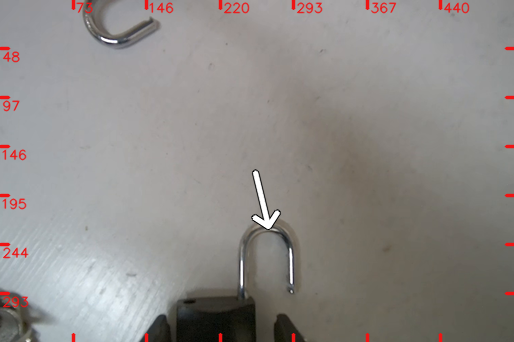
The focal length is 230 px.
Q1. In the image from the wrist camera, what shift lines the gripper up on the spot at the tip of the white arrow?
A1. Before approaching the spot at the tip of the white arrow, the arm must first move 22 mm right and 31 mm up.

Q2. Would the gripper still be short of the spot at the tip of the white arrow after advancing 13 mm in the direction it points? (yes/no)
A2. yes

